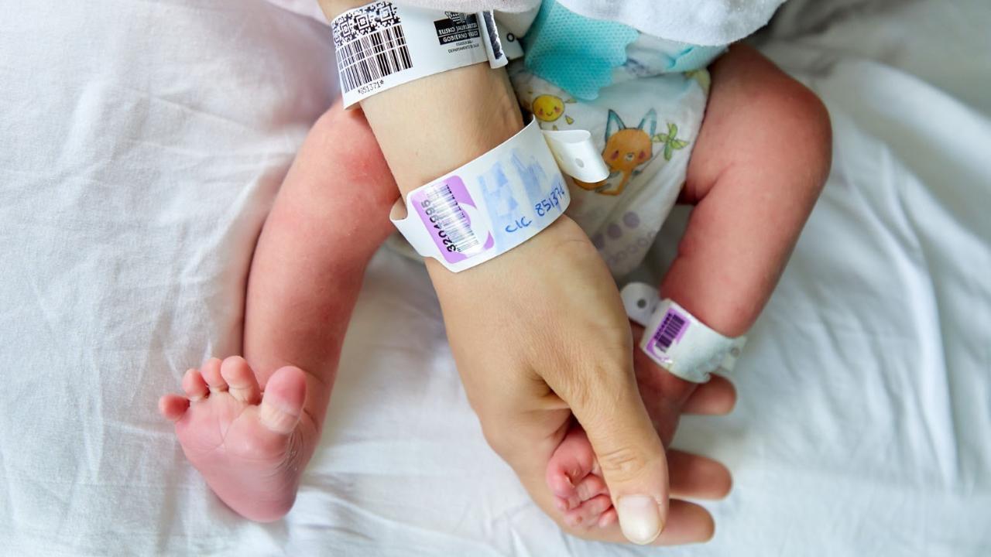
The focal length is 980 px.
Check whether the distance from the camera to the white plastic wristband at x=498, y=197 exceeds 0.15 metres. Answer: Yep.
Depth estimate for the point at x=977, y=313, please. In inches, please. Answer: Roughly 18.2 inches from the viewpoint.
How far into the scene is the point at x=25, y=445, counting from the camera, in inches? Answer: That's 13.6 inches.
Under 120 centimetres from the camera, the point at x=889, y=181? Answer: Yep.
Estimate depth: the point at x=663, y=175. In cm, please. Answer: About 41.7 centimetres.
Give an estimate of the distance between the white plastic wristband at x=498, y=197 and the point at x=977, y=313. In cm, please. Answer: 26.0 centimetres
